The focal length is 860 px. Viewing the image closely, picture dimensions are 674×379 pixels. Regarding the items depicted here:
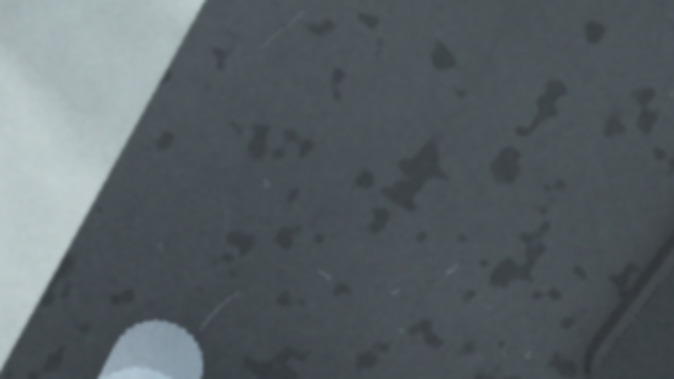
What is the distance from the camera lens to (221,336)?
0.204 m

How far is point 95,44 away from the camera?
3.231ft

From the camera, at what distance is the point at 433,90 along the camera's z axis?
198 millimetres

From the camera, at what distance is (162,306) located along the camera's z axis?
0.662 ft

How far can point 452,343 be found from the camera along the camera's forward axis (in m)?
0.209
